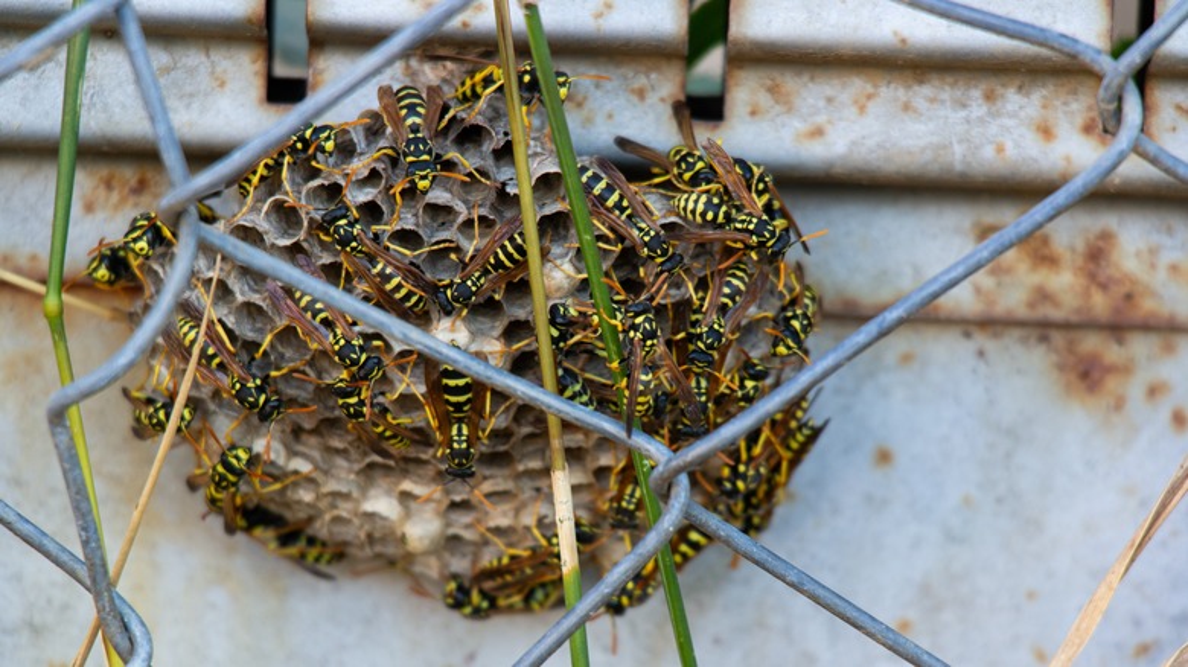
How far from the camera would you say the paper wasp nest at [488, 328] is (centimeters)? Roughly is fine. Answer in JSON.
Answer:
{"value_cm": 30}
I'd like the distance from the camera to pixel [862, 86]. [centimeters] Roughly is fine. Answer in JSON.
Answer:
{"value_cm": 31}
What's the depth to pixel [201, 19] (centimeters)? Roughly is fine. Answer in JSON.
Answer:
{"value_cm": 30}
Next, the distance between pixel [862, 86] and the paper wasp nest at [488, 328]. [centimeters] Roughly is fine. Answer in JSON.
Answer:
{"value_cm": 7}
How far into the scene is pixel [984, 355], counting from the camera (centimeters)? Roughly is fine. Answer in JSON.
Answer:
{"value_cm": 32}
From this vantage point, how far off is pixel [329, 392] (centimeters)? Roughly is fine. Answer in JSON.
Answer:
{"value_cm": 31}
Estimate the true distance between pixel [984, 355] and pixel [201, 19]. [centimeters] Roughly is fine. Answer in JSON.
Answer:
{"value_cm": 13}
